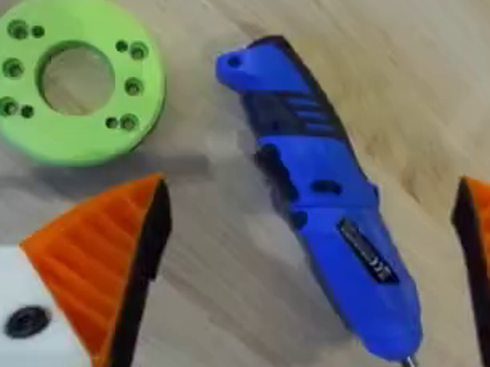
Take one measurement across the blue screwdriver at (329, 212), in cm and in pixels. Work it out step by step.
Actual size ~ 5.2 cm
Edge pixels: (294, 232), (377, 187)
Size in the image = sqrt((377 - 294)**2 + (232 - 187)**2) = 94 px
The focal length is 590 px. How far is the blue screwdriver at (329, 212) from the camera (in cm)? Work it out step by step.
Distance = focal length * actual size / size in the image = 590 * 5.2 / 94 = 32.6 cm
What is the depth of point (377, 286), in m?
0.315
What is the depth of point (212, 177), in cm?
33.9
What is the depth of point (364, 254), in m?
0.313
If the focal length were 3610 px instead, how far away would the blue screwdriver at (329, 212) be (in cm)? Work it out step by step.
Distance = focal length * actual size / size in the image = 3610 * 5.2 / 94 = 199.7 cm
